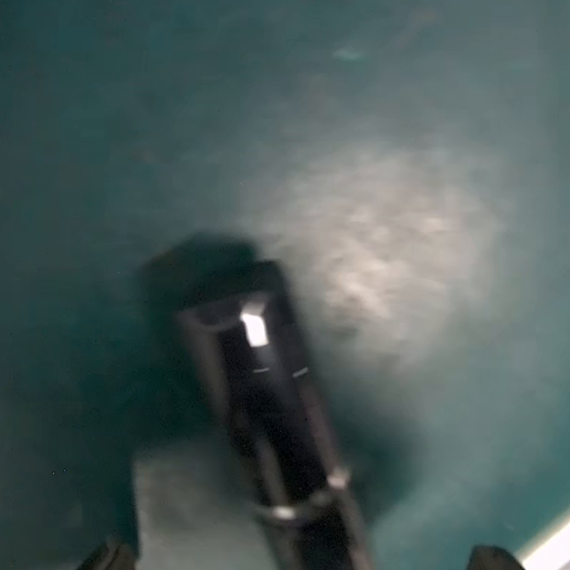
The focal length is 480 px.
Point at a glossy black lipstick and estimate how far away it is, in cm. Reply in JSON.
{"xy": [280, 453], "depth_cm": 8.6}
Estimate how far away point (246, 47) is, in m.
0.078
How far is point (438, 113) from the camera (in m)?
0.089
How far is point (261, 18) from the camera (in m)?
0.077
